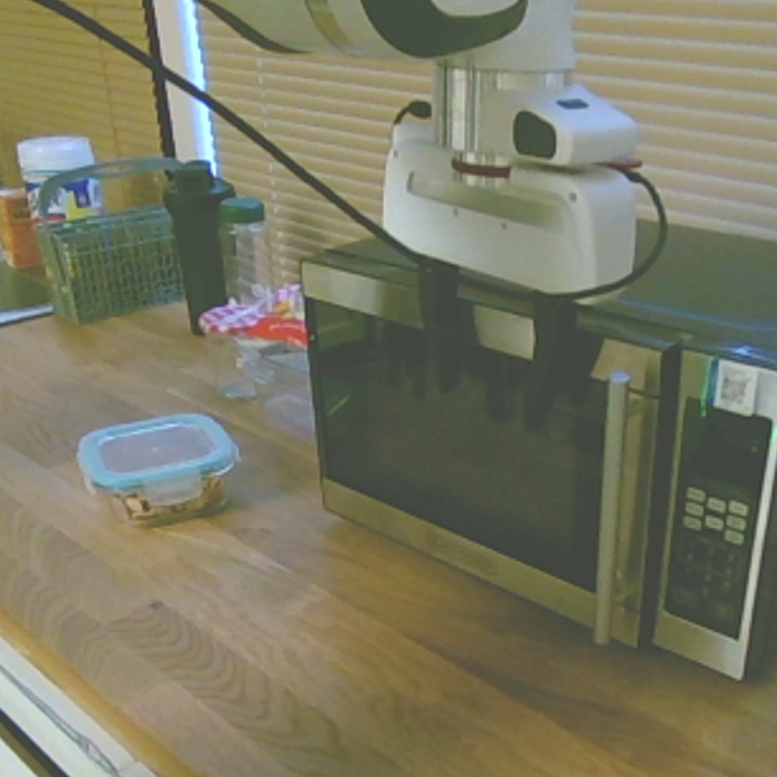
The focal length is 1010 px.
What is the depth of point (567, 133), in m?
0.556
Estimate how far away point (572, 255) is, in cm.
59.8
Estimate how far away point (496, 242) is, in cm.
64.0
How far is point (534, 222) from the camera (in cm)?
61.2
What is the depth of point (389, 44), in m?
0.516
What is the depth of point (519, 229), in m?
0.623
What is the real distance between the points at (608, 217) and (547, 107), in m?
0.069
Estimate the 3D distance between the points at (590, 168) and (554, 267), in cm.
6.2
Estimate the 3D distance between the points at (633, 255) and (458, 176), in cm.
13.2
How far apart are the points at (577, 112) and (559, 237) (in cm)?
6.9
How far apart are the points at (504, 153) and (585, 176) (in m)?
0.065
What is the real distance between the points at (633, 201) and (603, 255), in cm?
3.9
